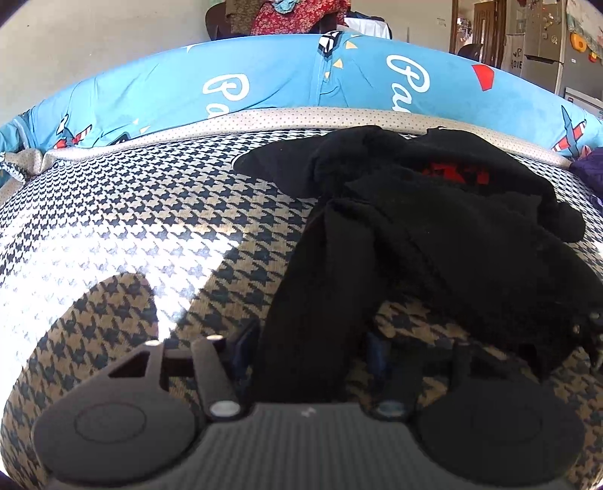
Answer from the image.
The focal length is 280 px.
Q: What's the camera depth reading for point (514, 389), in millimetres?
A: ~55 millimeters
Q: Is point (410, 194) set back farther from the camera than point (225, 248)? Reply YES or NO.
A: NO
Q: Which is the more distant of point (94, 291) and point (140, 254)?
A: point (140, 254)
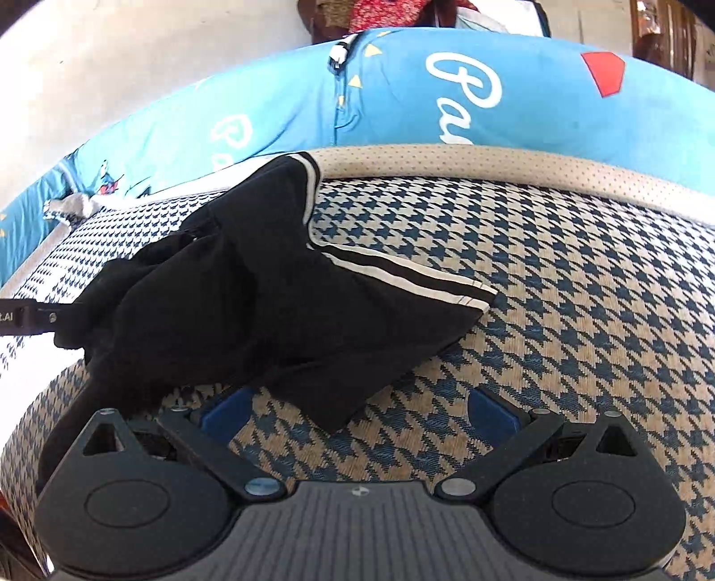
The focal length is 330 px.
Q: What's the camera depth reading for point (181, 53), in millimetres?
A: ~741 millimeters
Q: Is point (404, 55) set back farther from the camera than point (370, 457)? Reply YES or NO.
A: YES
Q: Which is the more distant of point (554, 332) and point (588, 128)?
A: point (588, 128)
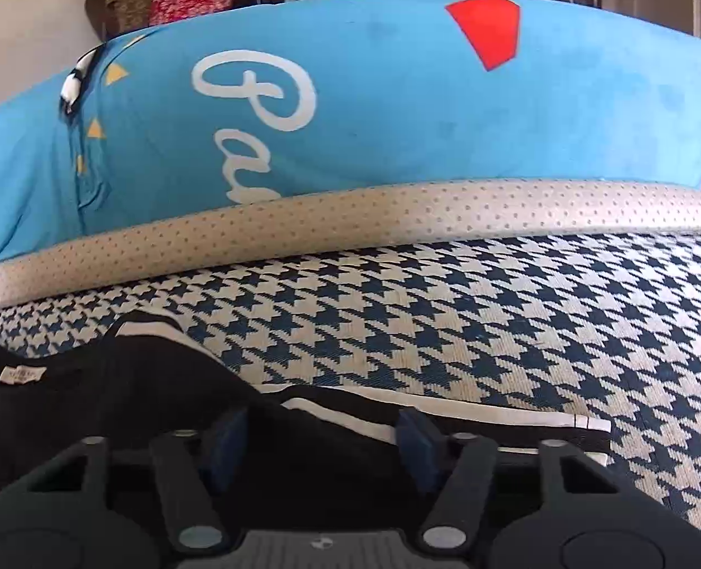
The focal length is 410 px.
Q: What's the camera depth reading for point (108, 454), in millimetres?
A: ~72 millimeters
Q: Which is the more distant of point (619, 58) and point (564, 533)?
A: point (619, 58)
